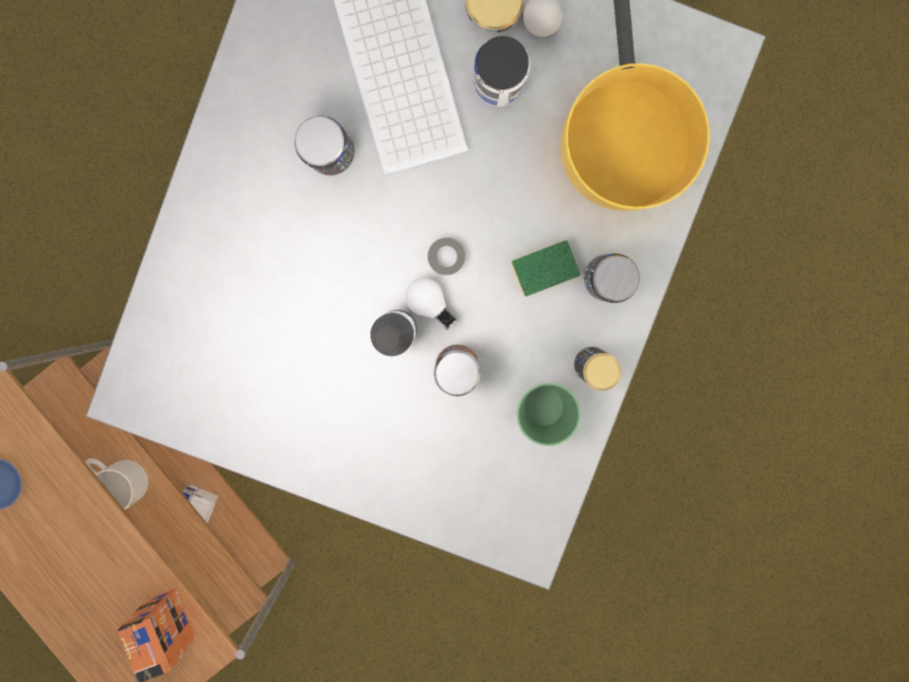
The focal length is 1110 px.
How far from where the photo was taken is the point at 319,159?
1.526 m

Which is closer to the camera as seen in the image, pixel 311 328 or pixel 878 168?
pixel 311 328

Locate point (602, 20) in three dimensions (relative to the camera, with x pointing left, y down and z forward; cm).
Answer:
(-21.9, -47.4, 164.6)

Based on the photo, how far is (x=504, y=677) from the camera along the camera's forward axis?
262.7cm

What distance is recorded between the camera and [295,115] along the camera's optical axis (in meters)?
1.657

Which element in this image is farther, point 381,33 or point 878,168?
point 878,168

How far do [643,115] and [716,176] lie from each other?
3.130 ft

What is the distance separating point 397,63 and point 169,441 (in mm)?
662

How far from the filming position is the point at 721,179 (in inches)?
100.37

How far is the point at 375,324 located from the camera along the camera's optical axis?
1529 millimetres

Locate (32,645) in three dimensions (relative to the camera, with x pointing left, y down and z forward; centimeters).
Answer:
(99.6, 71.9, 262.7)

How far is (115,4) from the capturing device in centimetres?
252.9

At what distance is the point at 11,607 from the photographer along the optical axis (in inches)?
103.19

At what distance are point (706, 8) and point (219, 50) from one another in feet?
4.298

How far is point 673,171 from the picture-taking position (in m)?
1.656

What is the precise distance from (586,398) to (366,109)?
542mm

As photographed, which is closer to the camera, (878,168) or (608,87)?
(608,87)
